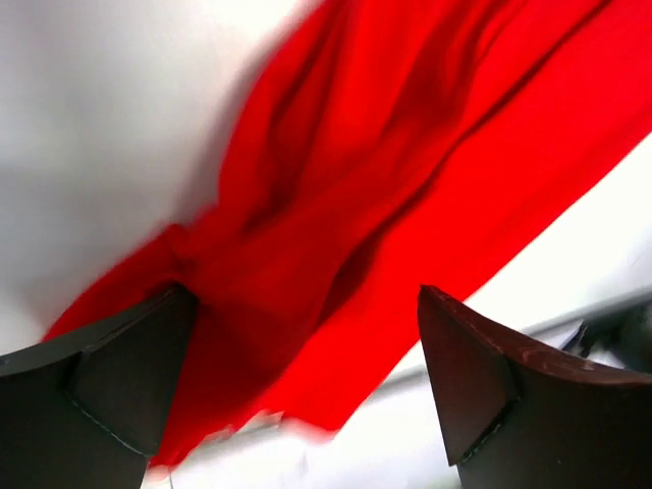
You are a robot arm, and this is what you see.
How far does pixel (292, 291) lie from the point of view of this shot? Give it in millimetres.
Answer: about 144mm
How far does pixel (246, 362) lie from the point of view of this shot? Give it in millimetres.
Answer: about 158mm
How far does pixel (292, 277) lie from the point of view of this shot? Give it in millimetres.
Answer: about 141mm
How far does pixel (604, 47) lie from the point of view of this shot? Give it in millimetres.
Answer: about 151mm
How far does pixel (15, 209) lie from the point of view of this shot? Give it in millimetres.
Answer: about 109mm
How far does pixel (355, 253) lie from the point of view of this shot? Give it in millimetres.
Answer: about 163mm
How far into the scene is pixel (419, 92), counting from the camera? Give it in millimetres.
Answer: about 132mm
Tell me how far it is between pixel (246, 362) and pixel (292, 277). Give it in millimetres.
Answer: about 43mm
